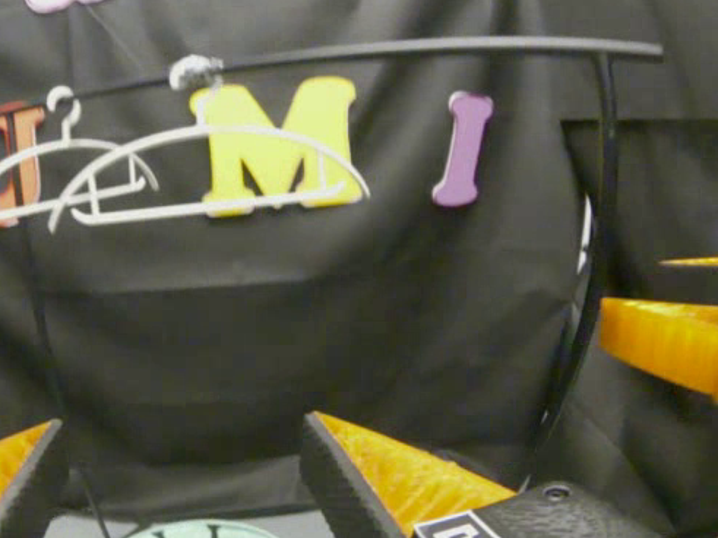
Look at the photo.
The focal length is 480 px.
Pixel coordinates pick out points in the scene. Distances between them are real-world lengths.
The spot at (474, 195) and the spot at (107, 317) are three hundred thirty-two millimetres apart.
Weighing the spot at (107, 317) against the spot at (502, 430) for camera distance, the nearer is the spot at (107, 317).
The real-world distance between the spot at (122, 423) and the spot at (502, 430) is approximately four hundred seven millimetres.
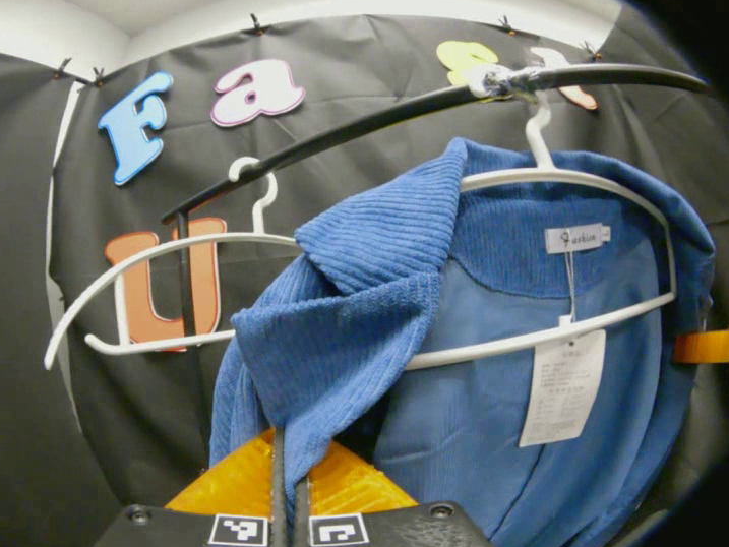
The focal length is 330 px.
The spot at (409, 155) and the spot at (154, 130) are five hundred ninety-five millimetres apart.
Weighing the spot at (470, 150) against the spot at (154, 130) for camera distance, the nearer is the spot at (470, 150).
The real-world distance between the spot at (465, 68) and the spot at (309, 232) is approximately eight hundred twenty-four millimetres.
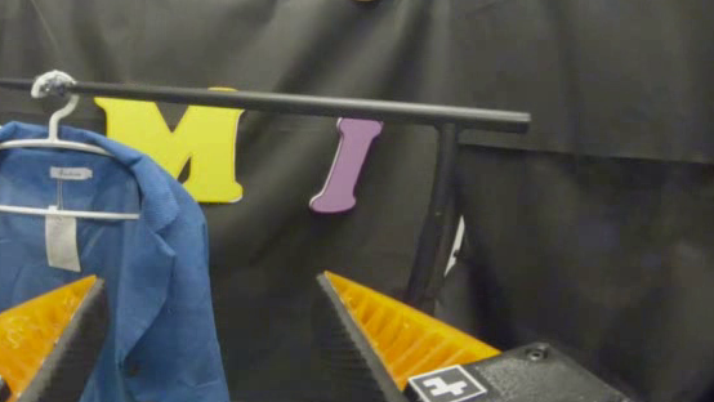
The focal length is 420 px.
The spot at (195, 353) and the spot at (75, 54) are seven hundred eighty-four millimetres apart.
Weighing the spot at (263, 120) against the spot at (391, 354) for camera distance, the nearer is the spot at (391, 354).
The real-world distance between the spot at (191, 142) and the spot at (57, 316) is approximately eight hundred thirty-five millimetres.
